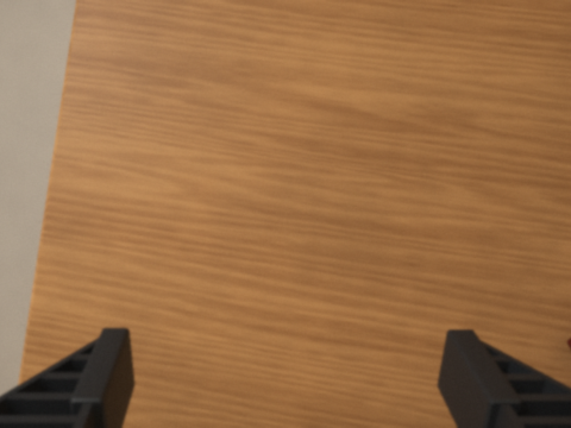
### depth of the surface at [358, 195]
About 18 centimeters.

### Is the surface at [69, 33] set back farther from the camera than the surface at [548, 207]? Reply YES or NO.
YES

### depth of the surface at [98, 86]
Around 19 centimeters.

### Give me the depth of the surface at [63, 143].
19 centimeters.

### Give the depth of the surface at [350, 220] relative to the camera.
I'd estimate 18 centimeters.

